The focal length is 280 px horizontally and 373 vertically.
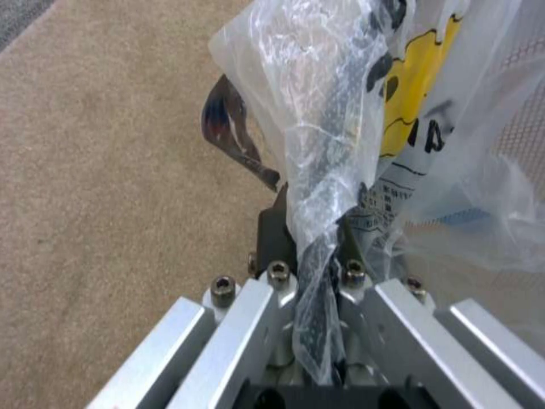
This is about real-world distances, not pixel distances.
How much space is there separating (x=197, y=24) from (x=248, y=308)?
0.457m

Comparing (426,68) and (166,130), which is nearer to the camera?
(426,68)

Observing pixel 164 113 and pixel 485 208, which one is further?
pixel 164 113

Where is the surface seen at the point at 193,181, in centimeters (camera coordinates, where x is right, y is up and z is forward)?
(-10.6, 2.5, 37.8)

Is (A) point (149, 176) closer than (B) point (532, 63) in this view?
No

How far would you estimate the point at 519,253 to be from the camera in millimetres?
197

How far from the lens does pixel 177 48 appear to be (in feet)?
1.405

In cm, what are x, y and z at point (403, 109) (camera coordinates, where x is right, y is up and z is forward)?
(7.2, 3.9, 15.0)

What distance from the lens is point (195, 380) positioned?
6.3cm

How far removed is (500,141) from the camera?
0.178m

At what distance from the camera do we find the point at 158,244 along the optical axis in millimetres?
345

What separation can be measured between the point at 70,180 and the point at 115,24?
19.7 centimetres

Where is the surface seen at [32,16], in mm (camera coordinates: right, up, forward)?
(-341, 201, 390)

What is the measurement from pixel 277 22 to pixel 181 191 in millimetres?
301

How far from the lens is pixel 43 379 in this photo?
11.18 inches

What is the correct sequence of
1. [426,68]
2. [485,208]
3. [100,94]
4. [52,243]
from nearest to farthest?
[426,68], [485,208], [52,243], [100,94]

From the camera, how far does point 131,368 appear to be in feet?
0.217

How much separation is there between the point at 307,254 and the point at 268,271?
15mm

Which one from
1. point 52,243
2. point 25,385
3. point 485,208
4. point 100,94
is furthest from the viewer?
point 100,94

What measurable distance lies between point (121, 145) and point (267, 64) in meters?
0.337

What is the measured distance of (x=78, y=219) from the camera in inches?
13.06

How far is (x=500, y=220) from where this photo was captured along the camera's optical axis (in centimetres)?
20.1

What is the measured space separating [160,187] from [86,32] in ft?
0.702
